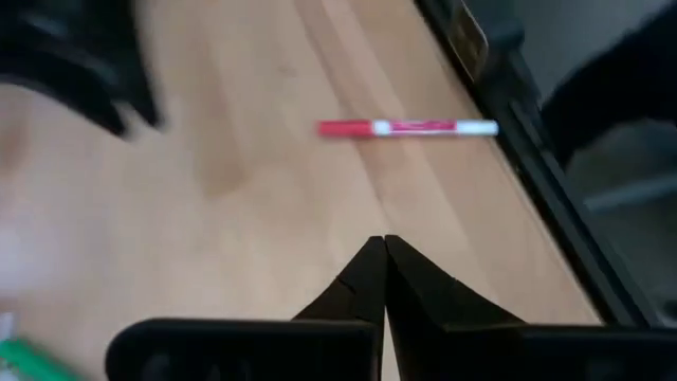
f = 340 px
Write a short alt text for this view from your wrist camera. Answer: A red and white marker lies on a wooden tabletop beyond a black gripper.
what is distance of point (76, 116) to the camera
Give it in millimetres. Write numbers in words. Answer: three hundred sixty-three millimetres
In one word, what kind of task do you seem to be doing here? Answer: Picking
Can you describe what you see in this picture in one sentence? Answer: I see a light wooden table with a red and white marker near its dark edge, a green object at the lower left, a blurry black pronged shape at the upper left, and black gripper parts at the bottom.
